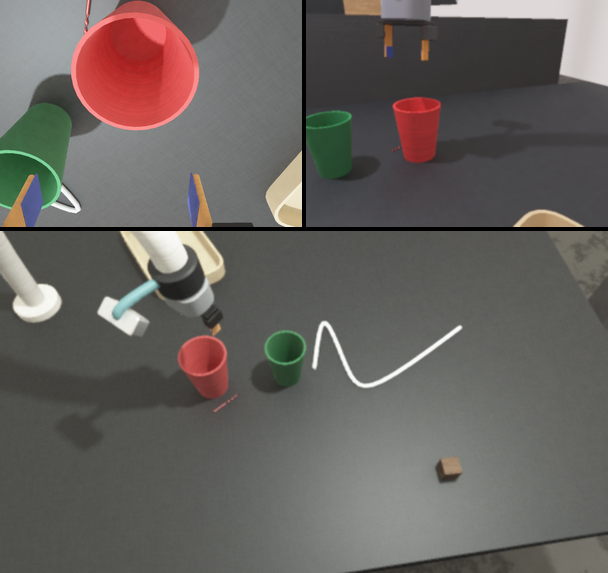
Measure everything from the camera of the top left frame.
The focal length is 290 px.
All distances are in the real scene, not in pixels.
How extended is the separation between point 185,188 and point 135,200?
0.231 ft

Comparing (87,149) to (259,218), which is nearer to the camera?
(87,149)

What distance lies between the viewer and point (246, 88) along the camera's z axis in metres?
0.304

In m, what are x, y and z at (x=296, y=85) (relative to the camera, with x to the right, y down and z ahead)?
(0.155, -0.029, 0.303)

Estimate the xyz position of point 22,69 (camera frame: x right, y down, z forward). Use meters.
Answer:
(-0.129, -0.045, 0.288)

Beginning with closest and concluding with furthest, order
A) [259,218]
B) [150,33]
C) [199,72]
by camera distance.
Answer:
[150,33] < [199,72] < [259,218]

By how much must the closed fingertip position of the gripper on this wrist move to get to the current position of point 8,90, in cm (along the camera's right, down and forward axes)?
(-13.4, -5.7, 17.5)

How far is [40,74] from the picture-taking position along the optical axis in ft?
0.957

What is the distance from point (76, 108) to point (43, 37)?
82mm

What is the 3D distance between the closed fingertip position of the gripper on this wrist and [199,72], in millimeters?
196

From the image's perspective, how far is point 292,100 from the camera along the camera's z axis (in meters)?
0.313

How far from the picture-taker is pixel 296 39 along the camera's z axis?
0.907ft

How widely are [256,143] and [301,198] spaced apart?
0.123 metres

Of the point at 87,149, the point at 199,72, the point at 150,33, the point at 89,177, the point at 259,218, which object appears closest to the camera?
the point at 150,33

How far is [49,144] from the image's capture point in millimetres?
252

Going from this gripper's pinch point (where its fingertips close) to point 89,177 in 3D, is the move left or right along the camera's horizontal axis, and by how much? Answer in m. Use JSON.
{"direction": "left", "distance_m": 0.064}

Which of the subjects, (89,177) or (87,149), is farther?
(89,177)

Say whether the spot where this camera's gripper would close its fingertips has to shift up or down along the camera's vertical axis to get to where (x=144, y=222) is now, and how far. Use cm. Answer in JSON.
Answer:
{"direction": "down", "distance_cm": 12.8}

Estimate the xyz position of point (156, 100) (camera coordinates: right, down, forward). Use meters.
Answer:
(0.004, -0.010, 0.225)

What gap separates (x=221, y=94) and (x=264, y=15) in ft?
0.286

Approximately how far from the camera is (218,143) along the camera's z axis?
1.127 ft

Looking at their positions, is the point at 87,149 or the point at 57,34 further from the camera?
the point at 87,149

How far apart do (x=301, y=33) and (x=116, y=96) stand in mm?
189

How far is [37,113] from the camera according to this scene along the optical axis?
0.935 ft

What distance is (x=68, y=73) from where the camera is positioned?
291 mm

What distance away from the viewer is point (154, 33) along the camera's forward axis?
267mm

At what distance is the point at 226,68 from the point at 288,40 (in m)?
0.063
